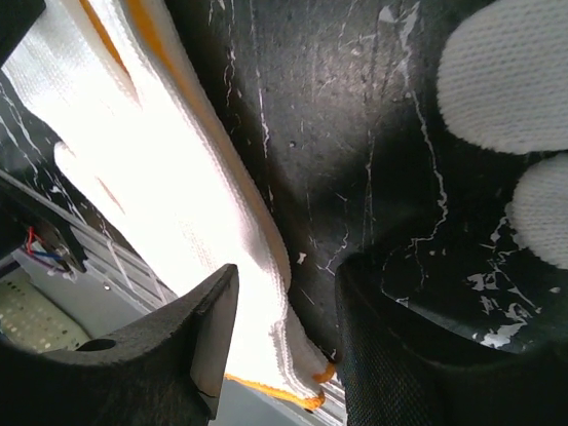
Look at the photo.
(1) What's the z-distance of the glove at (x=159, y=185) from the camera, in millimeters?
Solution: 178
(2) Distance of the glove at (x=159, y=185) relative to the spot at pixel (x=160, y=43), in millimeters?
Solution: 72
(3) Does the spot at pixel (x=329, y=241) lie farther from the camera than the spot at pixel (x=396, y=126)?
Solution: yes
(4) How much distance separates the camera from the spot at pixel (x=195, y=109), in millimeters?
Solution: 128
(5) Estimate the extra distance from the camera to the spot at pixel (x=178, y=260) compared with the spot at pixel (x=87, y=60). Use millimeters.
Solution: 55
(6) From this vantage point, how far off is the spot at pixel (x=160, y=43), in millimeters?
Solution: 119
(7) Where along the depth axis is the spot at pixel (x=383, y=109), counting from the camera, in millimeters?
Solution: 99
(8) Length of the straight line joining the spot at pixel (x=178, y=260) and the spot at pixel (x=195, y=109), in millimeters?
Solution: 98
